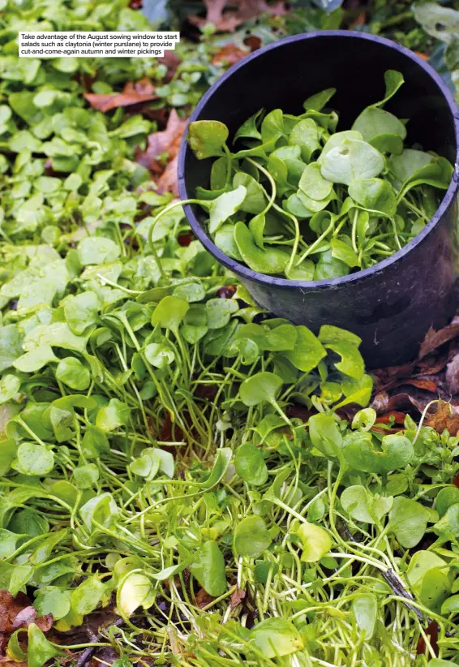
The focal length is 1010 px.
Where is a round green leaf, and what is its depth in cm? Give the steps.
Location: (210, 569)
Endpoints: (204, 542), (216, 596)
Size in pixels = sqrt((216 - 204)^2 + (596 - 542)^2) = 55 px
Actual size: about 3.7 cm
Distance from the camera = focal length * actual size / size in pixels = 1010 * 3.7 / 55 = 67.9 cm
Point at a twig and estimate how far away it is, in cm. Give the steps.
Location: (393, 583)
Endpoints: (341, 522), (428, 622)
Size in pixels = sqrt((428 - 341)^2 + (622 - 522)^2) = 133 px
Actual size: about 8.6 cm
Distance from the camera = focal length * actual size / size in pixels = 1010 * 8.6 / 133 = 65.3 cm
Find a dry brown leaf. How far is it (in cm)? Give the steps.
Location: (162, 148)
Endpoints: (159, 189), (173, 109)
Size in pixels = sqrt((173 - 159)^2 + (189 - 109)^2) = 81 px
Actual size: about 8.2 cm
Distance from the camera = focal length * actual size / size in pixels = 1010 * 8.2 / 81 = 102.2 cm
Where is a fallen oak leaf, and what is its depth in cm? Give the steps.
Location: (123, 96)
Endpoints: (89, 103), (154, 89)
Size in pixels = sqrt((154 - 89)^2 + (103 - 89)^2) = 66 px
Actual size: about 6.8 cm
Distance from the camera = focal length * actual size / size in pixels = 1010 * 6.8 / 66 = 104.1 cm
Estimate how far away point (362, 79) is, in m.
0.797
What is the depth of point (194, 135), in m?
0.745
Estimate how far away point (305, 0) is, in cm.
103.4
